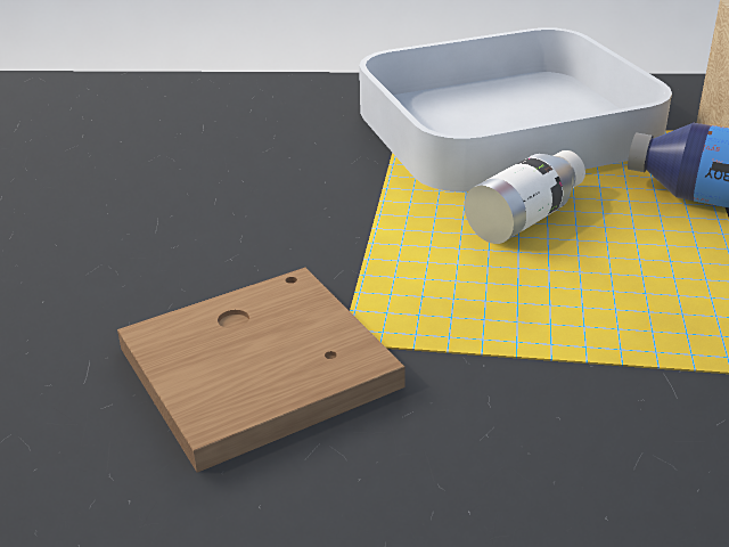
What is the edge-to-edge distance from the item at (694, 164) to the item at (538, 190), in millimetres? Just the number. 38
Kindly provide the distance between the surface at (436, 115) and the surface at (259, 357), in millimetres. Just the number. 398
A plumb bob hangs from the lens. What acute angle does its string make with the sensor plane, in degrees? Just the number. 34
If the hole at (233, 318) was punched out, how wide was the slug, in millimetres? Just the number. 20
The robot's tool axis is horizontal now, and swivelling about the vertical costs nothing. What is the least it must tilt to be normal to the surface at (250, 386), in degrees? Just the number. 90
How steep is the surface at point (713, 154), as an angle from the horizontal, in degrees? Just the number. 48
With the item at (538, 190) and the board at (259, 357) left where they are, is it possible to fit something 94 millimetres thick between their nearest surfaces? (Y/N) Y
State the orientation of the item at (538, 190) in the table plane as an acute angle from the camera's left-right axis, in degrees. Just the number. 45
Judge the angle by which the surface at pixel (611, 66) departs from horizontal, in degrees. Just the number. 90
